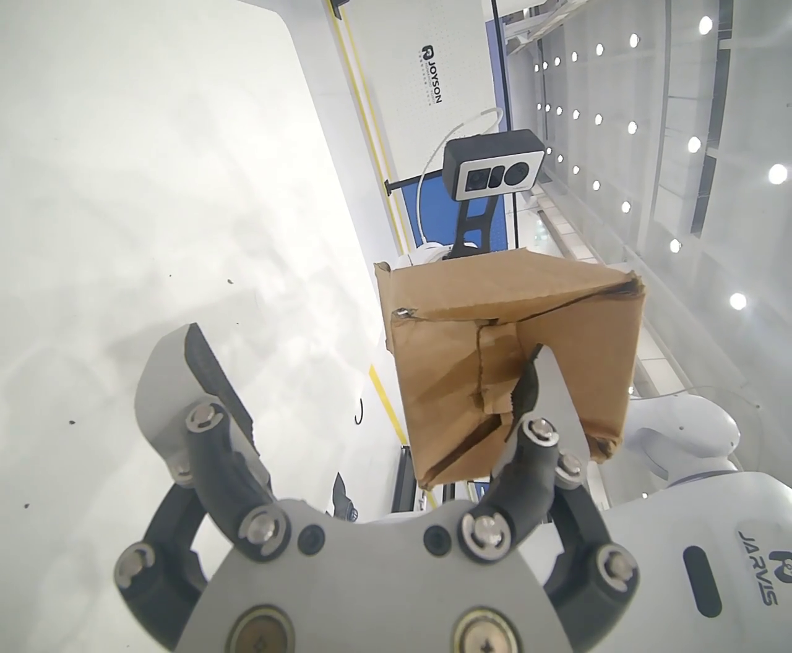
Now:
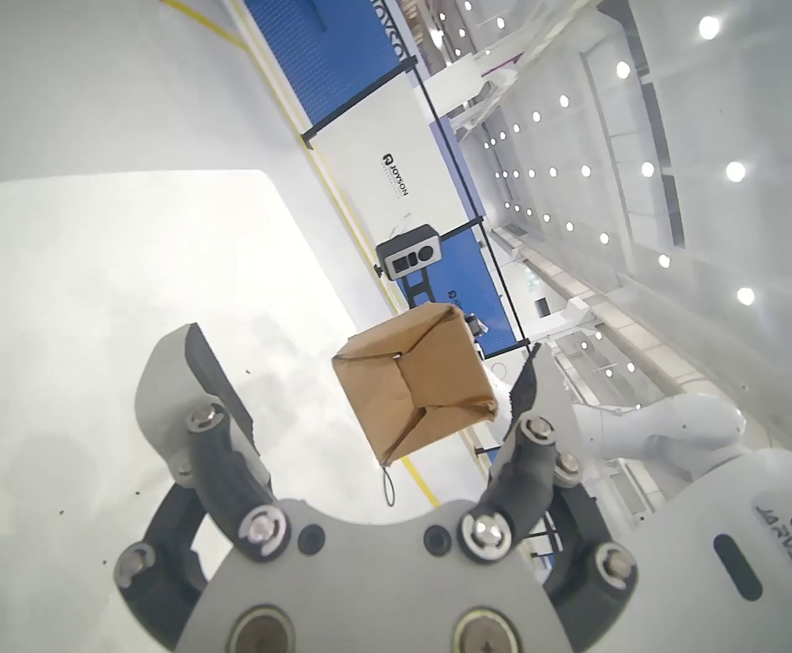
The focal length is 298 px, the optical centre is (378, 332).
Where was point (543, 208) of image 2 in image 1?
[576, 157]
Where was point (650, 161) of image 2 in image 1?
[699, 136]
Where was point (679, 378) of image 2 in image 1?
[646, 362]
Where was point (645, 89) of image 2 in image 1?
[721, 55]
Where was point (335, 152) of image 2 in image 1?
[365, 28]
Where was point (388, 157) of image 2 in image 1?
[429, 50]
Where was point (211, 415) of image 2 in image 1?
on the gripper
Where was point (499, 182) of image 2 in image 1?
[539, 115]
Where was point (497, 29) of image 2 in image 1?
out of view
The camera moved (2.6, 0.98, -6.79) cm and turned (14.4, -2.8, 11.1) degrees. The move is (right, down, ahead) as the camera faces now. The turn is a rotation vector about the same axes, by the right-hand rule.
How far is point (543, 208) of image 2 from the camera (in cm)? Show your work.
In image 1: (576, 157)
Lens distortion: too large to triangulate
Depth by eye ≈ 705.4 cm
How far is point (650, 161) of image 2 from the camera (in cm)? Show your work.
In image 1: (699, 136)
Lens distortion: too large to triangulate
Depth by eye ≈ 402.0 cm
